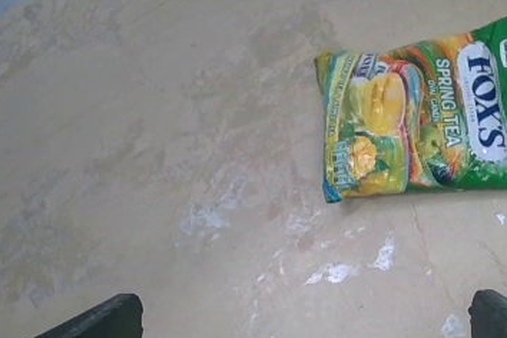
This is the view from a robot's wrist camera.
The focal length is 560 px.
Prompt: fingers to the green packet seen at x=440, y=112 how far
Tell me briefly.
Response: It's 11.1in.

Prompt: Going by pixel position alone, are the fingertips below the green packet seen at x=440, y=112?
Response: Yes.

